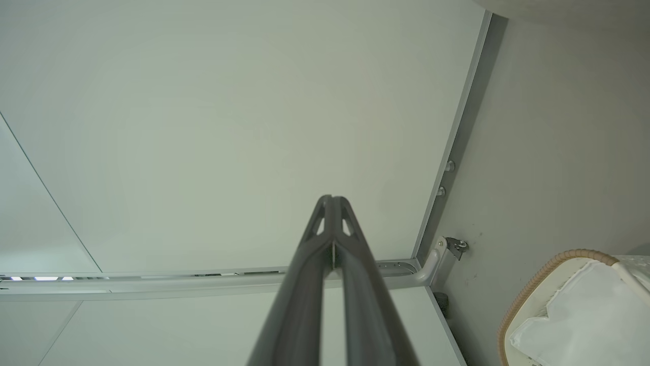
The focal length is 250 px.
The surface at (455, 255) and the surface at (162, 174) are 0.866 m apart.
The surface at (565, 291) and the surface at (115, 228) are 1.082 m apart.
The surface at (200, 46) and the surface at (155, 185) are 0.399 m apart.
